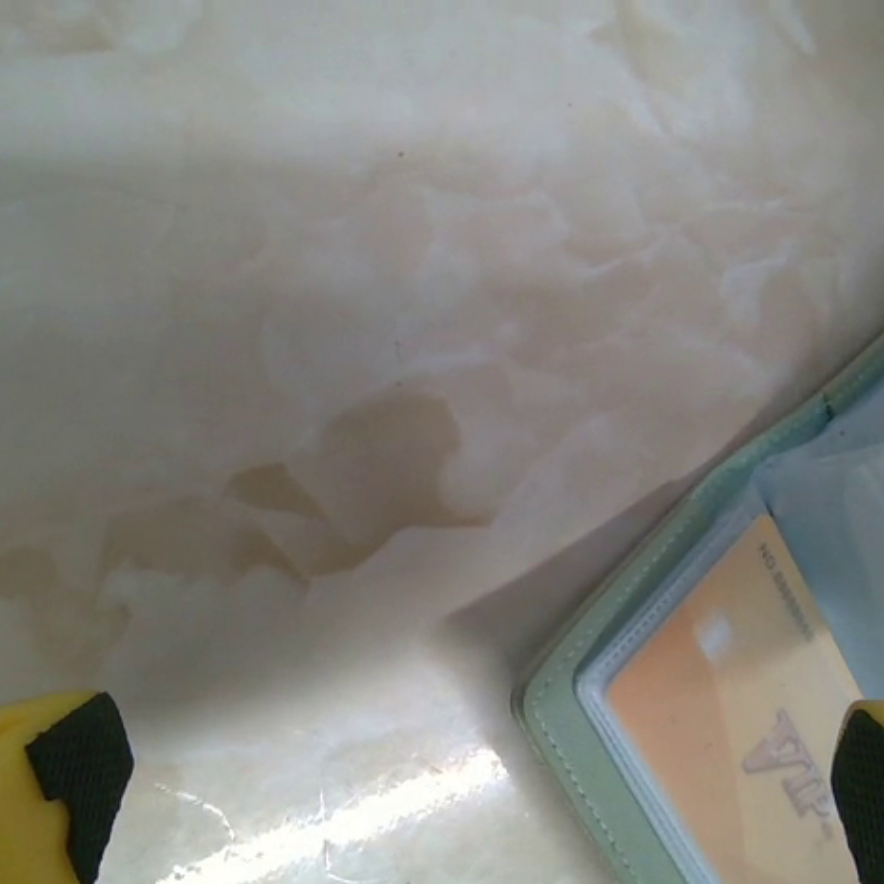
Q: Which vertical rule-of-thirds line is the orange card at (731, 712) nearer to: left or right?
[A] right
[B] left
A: A
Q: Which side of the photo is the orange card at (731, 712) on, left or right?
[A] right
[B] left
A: A
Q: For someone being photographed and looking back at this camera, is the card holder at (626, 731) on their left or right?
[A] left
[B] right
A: A
